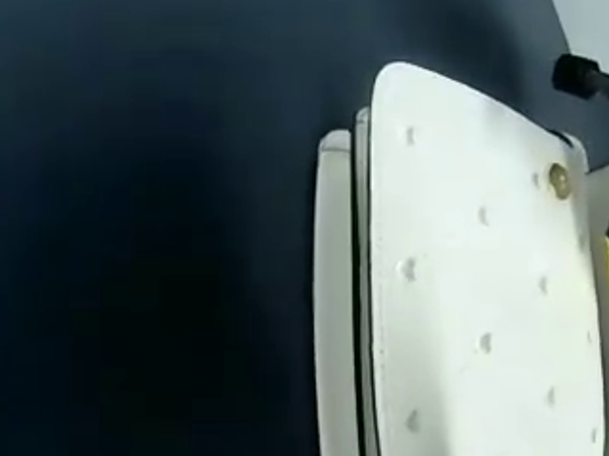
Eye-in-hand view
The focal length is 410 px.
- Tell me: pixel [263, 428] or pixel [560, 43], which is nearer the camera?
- Pixel [263, 428]
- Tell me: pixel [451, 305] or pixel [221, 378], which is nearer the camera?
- Pixel [451, 305]
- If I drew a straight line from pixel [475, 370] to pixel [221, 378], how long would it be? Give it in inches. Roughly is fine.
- 4in
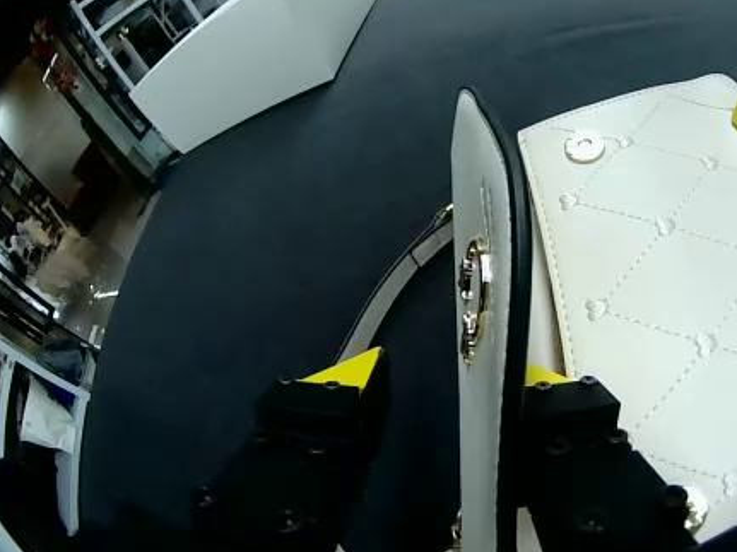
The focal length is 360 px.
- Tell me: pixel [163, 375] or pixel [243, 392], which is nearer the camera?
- Pixel [243, 392]
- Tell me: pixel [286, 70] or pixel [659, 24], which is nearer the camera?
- Pixel [659, 24]
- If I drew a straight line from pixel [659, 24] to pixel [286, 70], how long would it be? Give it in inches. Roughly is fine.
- 17in
